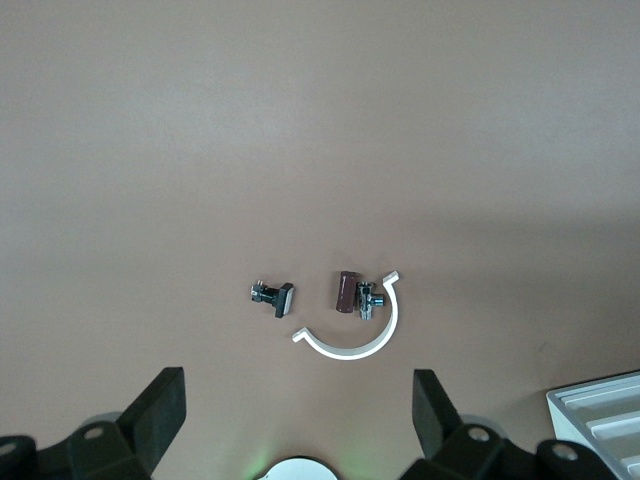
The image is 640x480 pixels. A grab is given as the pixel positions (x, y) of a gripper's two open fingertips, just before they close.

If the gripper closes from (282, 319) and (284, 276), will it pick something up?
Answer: Yes

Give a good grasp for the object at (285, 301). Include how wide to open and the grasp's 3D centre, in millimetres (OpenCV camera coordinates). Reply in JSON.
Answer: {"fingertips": [[278, 276], [281, 320]], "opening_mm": 74, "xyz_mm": [-70, 88, 626]}

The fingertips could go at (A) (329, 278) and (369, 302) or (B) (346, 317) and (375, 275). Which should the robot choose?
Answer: B

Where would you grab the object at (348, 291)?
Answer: [[348, 318], [366, 271]]

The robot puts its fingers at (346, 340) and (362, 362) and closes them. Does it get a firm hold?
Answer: Yes

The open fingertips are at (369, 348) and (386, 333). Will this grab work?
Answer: No

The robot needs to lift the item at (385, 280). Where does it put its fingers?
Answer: [[371, 332], [384, 350]]

